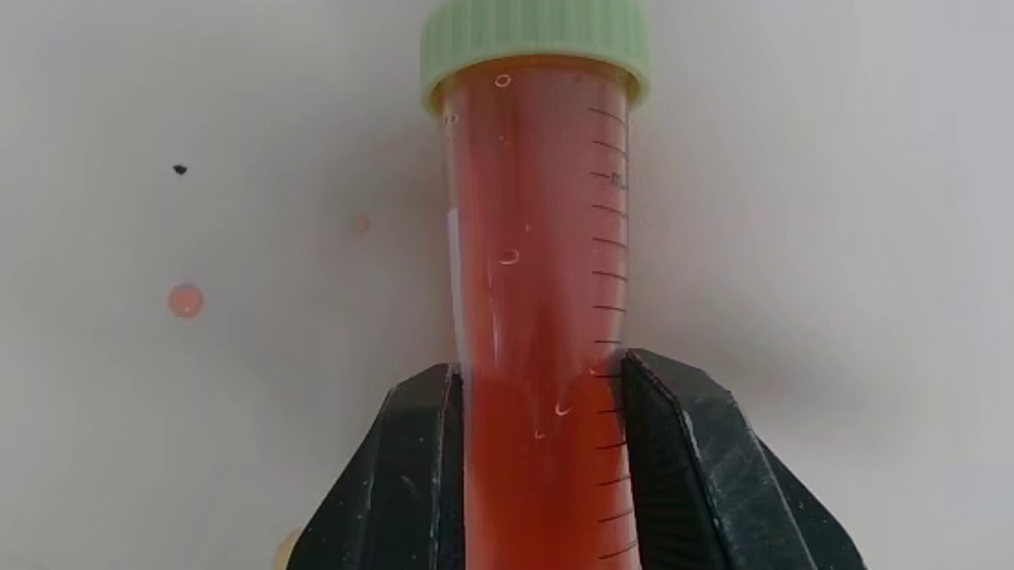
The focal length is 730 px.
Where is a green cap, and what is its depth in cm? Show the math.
Position in the image: (521, 13)
Edges: (421, 46), (648, 31)
Size in pixels = sqrt((648 - 421)^2 + (46 - 31)^2) = 227 px
Physical size: about 3.2 cm
Depth = focal length * physical size / size in pixels = 730 * 3.2 / 227 = 10.3 cm
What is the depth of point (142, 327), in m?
0.125
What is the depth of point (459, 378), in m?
0.098
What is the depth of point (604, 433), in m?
0.097
